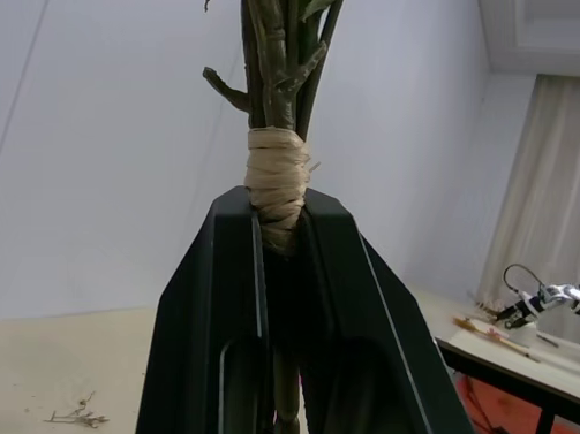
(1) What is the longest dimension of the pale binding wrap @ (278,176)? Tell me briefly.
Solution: Roughly 0.8 inches.
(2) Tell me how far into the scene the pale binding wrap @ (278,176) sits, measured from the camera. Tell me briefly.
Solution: Close to 3.2 inches.
